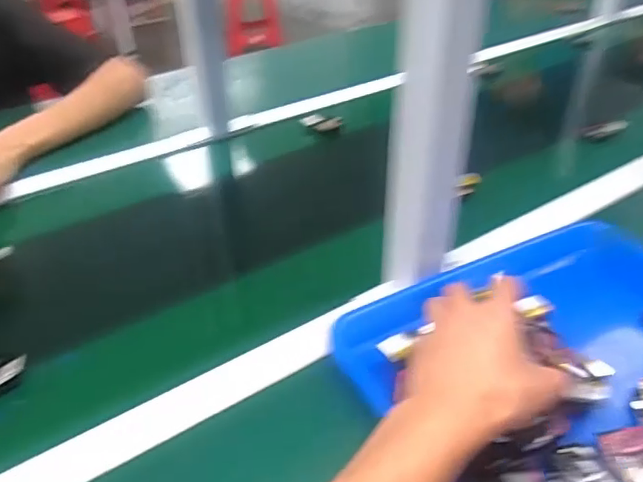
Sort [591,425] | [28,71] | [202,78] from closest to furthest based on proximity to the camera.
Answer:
1. [591,425]
2. [202,78]
3. [28,71]

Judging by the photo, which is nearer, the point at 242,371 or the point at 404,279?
the point at 242,371

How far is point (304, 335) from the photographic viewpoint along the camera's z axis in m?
0.477

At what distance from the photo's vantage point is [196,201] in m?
0.875

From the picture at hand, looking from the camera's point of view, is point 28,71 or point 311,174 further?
point 28,71

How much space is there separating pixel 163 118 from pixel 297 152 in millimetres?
278

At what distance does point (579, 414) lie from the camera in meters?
0.403

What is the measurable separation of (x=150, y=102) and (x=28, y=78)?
26.8 centimetres

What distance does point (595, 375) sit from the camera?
1.375 feet

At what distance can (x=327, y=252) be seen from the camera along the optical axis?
0.618 m

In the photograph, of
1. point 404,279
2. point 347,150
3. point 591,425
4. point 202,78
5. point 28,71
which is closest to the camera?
point 591,425

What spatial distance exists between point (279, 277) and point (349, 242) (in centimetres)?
9.0

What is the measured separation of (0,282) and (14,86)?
1.189 ft

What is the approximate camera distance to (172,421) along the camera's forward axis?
1.415 ft

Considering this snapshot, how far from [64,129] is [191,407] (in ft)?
1.694

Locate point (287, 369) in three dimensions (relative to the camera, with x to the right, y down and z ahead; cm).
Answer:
(-2.8, 10.7, 45.9)

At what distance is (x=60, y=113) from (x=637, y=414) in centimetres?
75.9

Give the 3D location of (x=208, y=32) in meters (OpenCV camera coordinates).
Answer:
(-0.149, -0.276, 0.719)

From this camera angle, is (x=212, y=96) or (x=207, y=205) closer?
(x=212, y=96)

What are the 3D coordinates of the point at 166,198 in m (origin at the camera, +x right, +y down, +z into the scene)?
(-0.244, -0.068, 0.857)

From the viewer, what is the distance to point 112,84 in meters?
0.836

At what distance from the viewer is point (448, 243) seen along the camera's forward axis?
1.615 ft

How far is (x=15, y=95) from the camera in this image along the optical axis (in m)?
1.006
